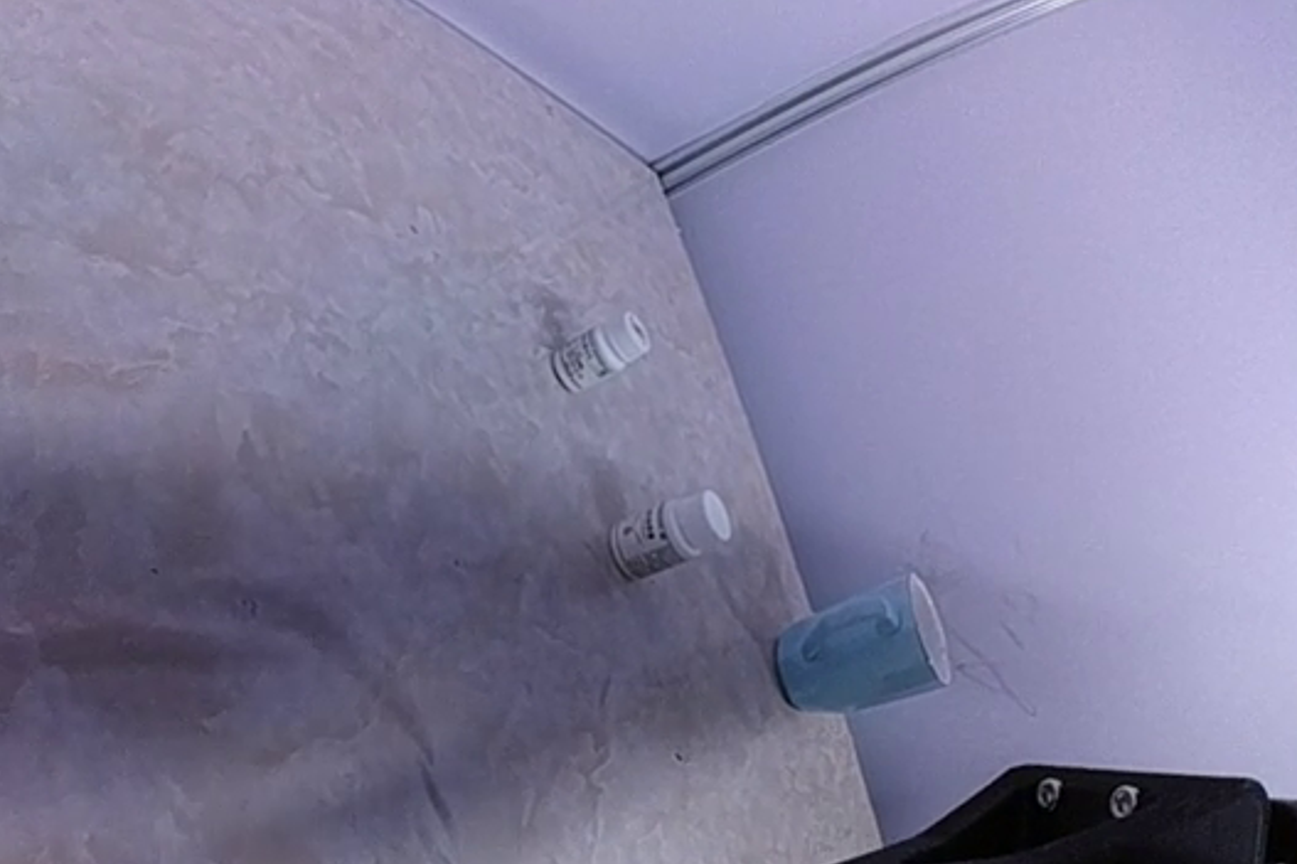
**Question:** When the wrist drifts left in the image from above the blue mug, is it going away from or toward the small white bottle at pixel 678,530?
**Answer:** Toward

**Question:** Suppose the blue mug is rotated so it points at the small white bottle at pixel 678,530. Does it then point left or right in the camera's view?
**Answer:** Left

